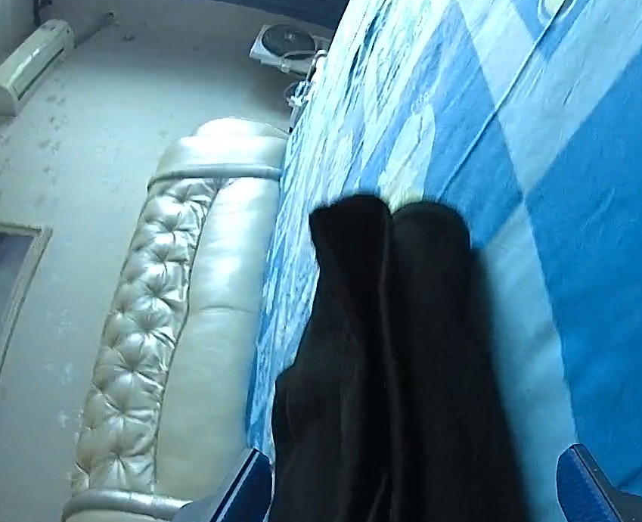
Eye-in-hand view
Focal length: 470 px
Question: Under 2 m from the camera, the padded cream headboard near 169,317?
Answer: Yes

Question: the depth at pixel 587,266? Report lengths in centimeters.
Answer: 12.3 cm

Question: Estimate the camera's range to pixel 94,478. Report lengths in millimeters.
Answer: 1086 mm

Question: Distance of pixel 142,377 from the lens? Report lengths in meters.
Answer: 1.299 m

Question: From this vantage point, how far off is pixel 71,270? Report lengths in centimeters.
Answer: 168.5 cm

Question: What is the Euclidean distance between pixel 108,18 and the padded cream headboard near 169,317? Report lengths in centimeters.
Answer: 241.5 cm

